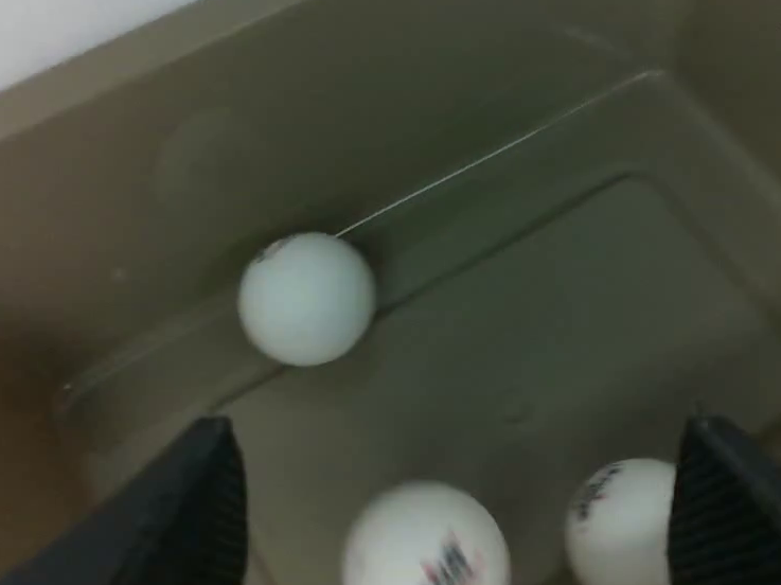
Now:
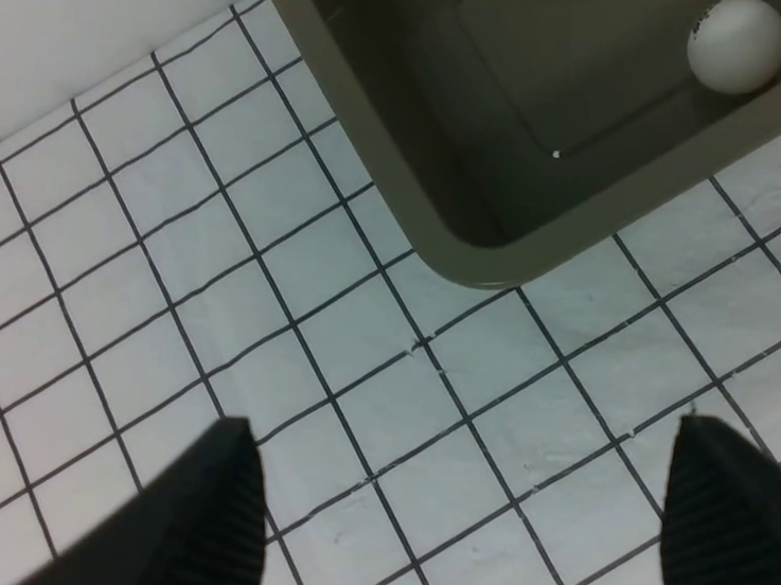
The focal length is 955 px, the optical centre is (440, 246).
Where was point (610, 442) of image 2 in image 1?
out of view
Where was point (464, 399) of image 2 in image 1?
out of view
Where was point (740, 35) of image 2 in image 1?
[655, 538]
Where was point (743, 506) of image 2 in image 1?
on the gripper
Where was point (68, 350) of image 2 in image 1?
out of view
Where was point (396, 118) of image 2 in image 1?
out of view
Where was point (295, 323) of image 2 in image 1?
out of view
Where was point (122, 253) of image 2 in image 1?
out of view
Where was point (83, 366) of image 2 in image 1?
out of view
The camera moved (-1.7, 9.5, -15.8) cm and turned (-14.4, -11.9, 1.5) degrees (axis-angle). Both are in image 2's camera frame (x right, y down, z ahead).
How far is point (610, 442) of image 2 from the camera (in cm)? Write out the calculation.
In image 1: out of view, so can't triangulate
Estimated depth ≈ 39.0 cm
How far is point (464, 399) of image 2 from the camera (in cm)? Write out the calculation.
In image 1: out of view, so can't triangulate
Estimated depth ≈ 40.8 cm
